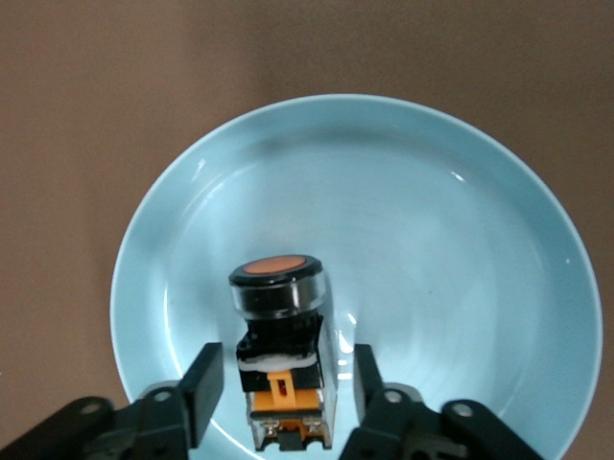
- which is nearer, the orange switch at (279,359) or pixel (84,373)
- The orange switch at (279,359).
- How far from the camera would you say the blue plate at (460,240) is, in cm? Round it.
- 14 cm.
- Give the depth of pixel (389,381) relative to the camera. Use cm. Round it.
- 16 cm.
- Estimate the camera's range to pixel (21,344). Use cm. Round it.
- 19 cm.
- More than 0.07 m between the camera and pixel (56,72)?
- Yes.
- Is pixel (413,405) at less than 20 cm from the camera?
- Yes.
